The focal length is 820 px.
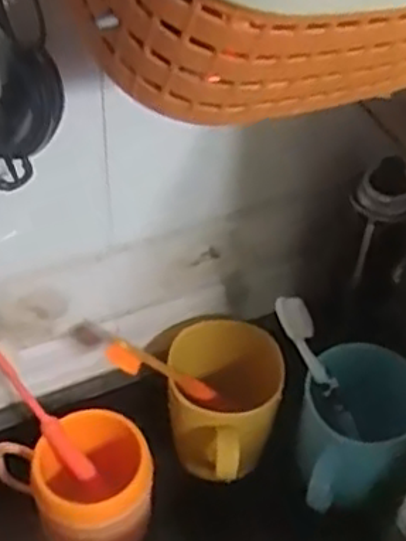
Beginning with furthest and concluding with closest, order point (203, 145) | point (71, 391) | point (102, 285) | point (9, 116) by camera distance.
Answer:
1. point (71, 391)
2. point (102, 285)
3. point (203, 145)
4. point (9, 116)

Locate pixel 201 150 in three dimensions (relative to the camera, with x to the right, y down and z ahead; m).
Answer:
(-0.001, -0.073, 0.499)

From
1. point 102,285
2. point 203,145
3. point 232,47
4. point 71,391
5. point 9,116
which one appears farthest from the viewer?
point 71,391

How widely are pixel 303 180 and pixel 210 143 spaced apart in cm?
9.4

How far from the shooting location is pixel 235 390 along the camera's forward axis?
651mm

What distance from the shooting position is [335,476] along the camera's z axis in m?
0.546

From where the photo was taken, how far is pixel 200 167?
1.672ft

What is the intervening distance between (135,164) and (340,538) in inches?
14.24

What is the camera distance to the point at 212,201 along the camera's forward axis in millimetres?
538

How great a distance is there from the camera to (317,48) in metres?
0.266

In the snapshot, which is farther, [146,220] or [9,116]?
[146,220]

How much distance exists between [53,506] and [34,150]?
0.805 ft

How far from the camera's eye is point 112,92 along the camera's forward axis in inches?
17.24

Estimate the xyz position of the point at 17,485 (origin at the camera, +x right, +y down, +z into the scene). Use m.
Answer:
(-0.134, 0.155, 0.601)

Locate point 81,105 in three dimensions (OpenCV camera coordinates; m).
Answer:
(-0.065, -0.088, 0.436)

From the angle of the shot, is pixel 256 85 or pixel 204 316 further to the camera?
pixel 204 316

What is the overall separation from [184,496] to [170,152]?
320mm

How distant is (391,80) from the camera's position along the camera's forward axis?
0.318 metres

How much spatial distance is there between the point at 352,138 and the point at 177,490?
1.068ft

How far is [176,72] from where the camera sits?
0.280m

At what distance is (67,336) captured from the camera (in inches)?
22.51

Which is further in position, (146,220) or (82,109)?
(146,220)

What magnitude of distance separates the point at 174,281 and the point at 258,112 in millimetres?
283
